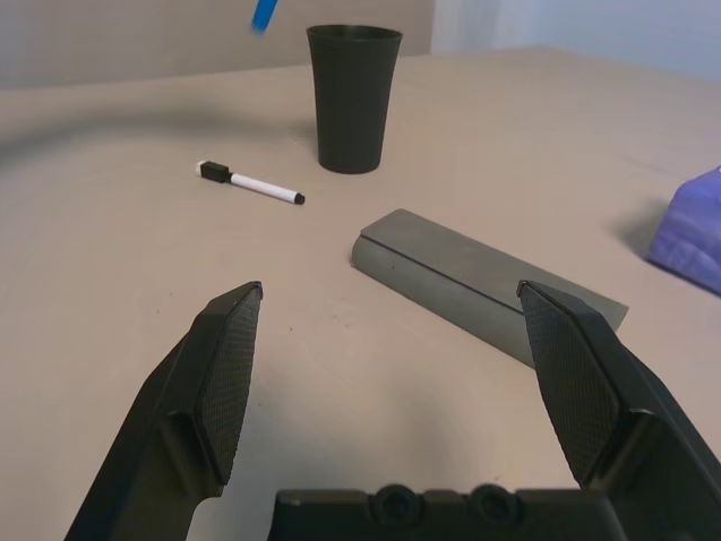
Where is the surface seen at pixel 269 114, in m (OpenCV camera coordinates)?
(-0.116, -0.200, 0.569)

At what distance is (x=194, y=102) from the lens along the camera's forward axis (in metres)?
0.59

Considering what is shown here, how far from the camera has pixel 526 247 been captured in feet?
1.14

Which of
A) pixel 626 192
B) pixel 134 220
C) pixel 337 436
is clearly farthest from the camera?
pixel 626 192

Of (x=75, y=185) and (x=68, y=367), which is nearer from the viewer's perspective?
(x=68, y=367)

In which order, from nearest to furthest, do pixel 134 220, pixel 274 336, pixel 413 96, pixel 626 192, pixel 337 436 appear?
pixel 337 436 < pixel 274 336 < pixel 134 220 < pixel 626 192 < pixel 413 96

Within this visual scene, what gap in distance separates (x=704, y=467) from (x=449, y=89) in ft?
2.37

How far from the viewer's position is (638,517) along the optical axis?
0.08 metres

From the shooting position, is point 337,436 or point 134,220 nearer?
point 337,436

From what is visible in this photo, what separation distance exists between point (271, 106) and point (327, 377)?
1.525 ft

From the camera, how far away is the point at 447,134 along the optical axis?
21.38 inches

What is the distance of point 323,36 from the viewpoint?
0.37 m

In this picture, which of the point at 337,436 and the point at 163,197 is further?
the point at 163,197

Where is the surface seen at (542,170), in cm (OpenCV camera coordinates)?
(19.1, -10.5, 46.6)

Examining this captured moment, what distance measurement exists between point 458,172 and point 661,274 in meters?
0.20

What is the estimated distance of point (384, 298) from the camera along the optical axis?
11.54 inches

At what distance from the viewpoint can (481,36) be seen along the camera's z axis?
1.14m

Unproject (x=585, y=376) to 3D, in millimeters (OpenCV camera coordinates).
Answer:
(46, 22, 91)

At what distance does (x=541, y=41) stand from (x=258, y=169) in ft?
3.43

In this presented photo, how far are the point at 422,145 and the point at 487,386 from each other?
338mm

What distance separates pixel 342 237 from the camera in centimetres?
34.8

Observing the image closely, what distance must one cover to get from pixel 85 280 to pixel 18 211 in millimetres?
121

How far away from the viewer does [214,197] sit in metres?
0.39
